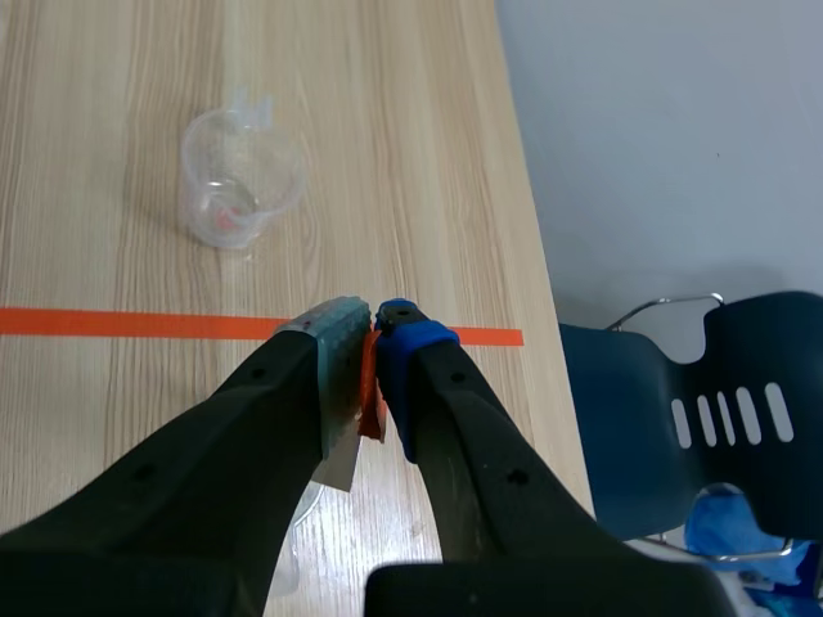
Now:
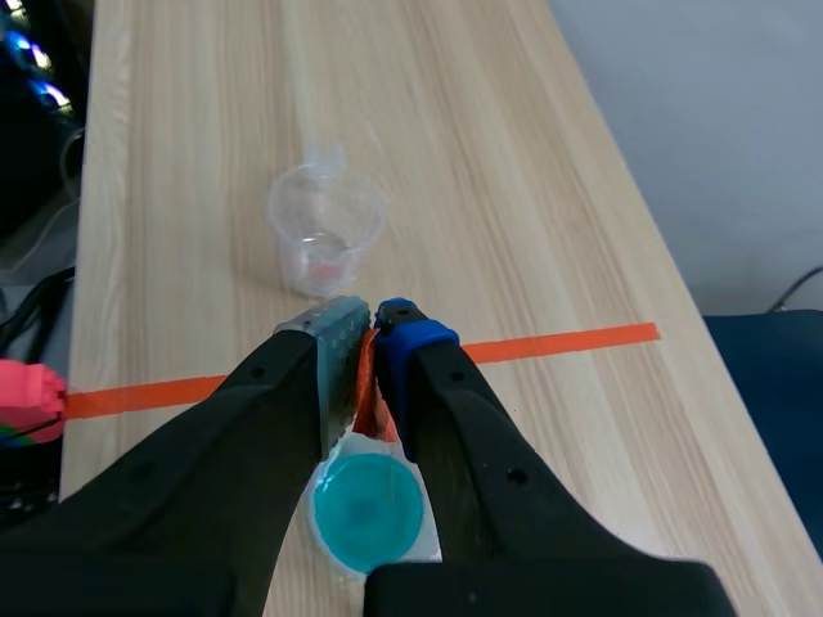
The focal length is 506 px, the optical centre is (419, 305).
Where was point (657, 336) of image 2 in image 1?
[521, 342]
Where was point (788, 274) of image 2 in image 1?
[630, 301]
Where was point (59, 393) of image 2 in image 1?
out of view
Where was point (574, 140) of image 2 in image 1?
[489, 146]
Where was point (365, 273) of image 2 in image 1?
[268, 231]
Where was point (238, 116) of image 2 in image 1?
[155, 25]
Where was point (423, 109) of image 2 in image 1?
[356, 76]
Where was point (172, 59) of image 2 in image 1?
out of view
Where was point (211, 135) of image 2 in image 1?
[119, 38]
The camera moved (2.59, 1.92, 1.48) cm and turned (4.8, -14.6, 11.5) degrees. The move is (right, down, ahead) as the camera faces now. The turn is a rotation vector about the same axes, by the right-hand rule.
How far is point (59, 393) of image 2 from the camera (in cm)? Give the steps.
Match in image 1: out of view, so can't triangulate
Depth by eye ≈ 37.3 cm
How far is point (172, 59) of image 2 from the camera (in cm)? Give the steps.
Match in image 1: out of view, so can't triangulate
Depth by eye ≈ 54.7 cm
